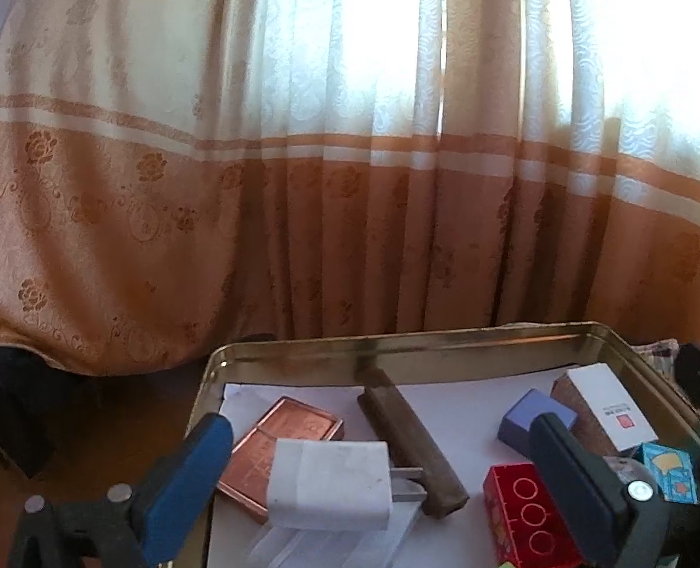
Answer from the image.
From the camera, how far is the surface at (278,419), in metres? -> Approximately 0.185 m
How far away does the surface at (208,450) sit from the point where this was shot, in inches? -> Approximately 3.4 in
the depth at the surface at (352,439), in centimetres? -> Approximately 18.7 cm
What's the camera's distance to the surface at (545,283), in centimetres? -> Approximately 52.9 cm
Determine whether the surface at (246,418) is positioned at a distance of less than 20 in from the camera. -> Yes
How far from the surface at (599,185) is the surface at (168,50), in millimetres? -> Approximately 1014 mm
